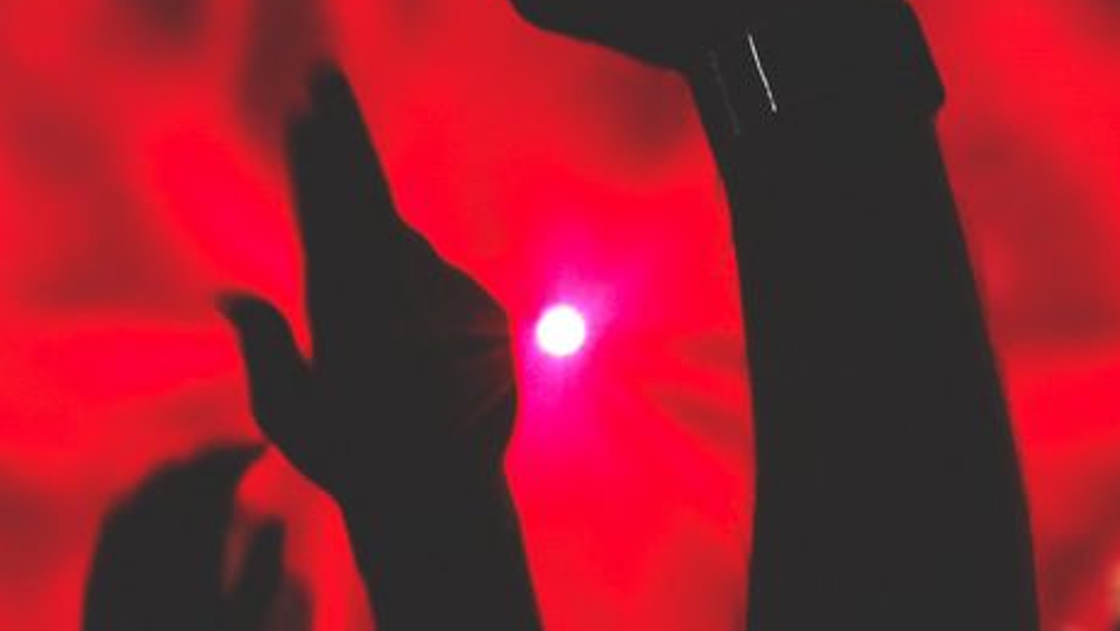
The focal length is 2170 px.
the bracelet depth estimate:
23.7 in
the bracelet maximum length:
2.6 in
